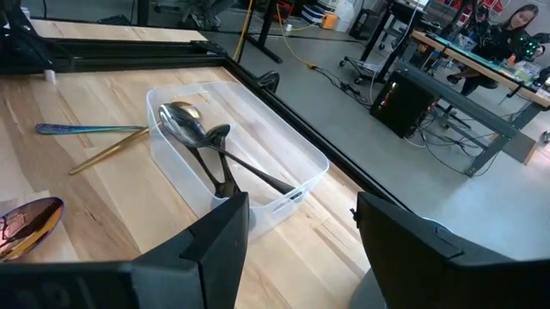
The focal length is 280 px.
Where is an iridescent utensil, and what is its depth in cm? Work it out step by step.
Position in the image: (29, 222)
Opposite edges: (17, 208), (38, 243)
Apparent span = √((38 - 17)² + (243 - 208)²) = 41 px
Actual span ≈ 3.4 cm
Depth = focal length · actual span / apparent span = 280 · 3.4 / 41 = 23.2 cm
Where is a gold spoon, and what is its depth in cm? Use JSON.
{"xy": [109, 150], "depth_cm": 33.1}
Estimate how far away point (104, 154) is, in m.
0.325
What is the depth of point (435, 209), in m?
2.101
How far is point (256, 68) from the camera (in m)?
2.848
